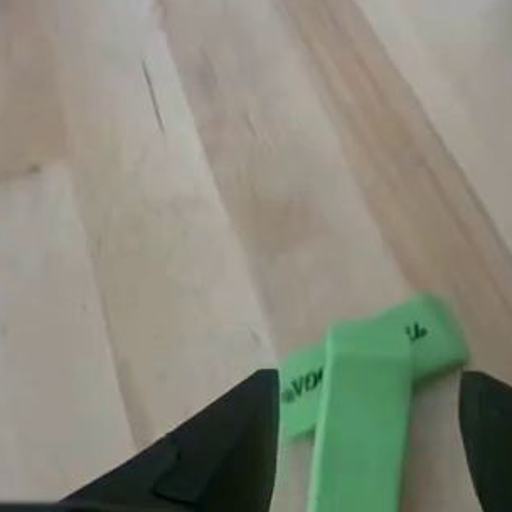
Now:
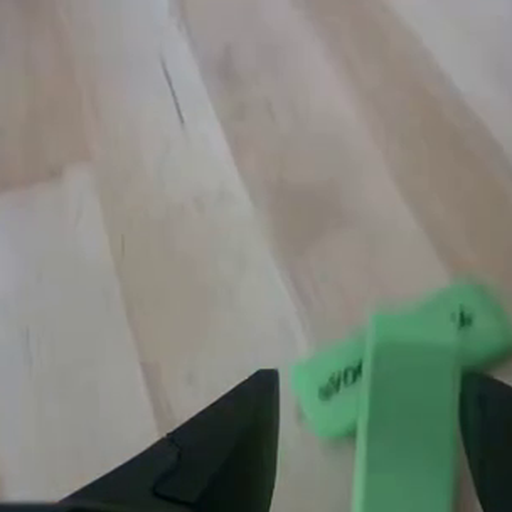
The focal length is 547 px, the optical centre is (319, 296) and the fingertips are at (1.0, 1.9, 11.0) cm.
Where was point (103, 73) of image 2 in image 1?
[83, 70]
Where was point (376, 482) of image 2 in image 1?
[332, 481]
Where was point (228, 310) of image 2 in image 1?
[199, 314]
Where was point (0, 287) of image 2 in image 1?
out of view
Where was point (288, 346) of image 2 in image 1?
[255, 350]
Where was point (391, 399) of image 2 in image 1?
[347, 404]
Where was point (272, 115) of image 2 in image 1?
[248, 123]
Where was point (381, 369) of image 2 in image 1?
[340, 376]
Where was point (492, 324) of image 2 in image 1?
[444, 337]
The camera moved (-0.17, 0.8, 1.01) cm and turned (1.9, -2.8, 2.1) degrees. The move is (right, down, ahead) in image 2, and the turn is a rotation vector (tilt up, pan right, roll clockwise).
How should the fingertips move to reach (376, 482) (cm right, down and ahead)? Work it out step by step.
In image 1: (332, 481)
Lens distortion: small
With the camera's turn undone = (332, 481) rotated by (-1.9, 2.8, -2.1) degrees = (366, 501)
Parallax in y = 501 − 482 = 19 px
Pixels from centre = 501 − 296 = 205 px
Depth = (focal length × move down − pixels from centre × move ahead) ÷ parallax = (547 × 0.8 − 205 × 1.01) ÷ 19 = (437.6 − 207.05) ÷ 19 = 230.55 ÷ 19 = 12.1 cm
Right of the camera = (x − centre x) × depth ÷ focal length = (376 − 319) × 12.1 ÷ 547 = 1.3 cm
Down from the camera = (y − centre y) × depth ÷ focal length = (482 − 296) × 12.1 ÷ 547 = 4.1 cm
Offset = (right, down, depth) − fingertips = (1.3, 4.1, 12.1) − (1.0, 1.9, 11.0) = (0.3, 2.2, 1.1) cm
Between the fingers? no
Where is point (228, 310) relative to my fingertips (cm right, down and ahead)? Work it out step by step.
In image 1: (199, 314)
Lens distortion: small
With the camera's turn undone = (199, 314) rotated by (-1.9, 2.8, -2.1) degrees = (228, 336)
Parallax in y = 336 − 310 = 26 px
Pixels from centre = 336 − 296 = 40 px
Depth = (focal length × move down − pixels from centre × move ahead) ÷ parallax = (547 × 0.8 − 40 × 1.01) ÷ 26 = (437.6 − 40.4) ÷ 26 = 397.2 ÷ 26 = 15.3 cm
Right of the camera = (x − centre x) × depth ÷ focal length = (228 − 319) × 15.3 ÷ 547 = -2.5 cm
Down from the camera = (y − centre y) × depth ÷ focal length = (310 − 296) × 15.3 ÷ 547 = 0.4 cm
Offset = (right, down, depth) − fingertips = (-2.5, 0.4, 15.3) − (1.0, 1.9, 11.0) = (-3.5, -1.5, 4.3) cm
Between the fingers? no
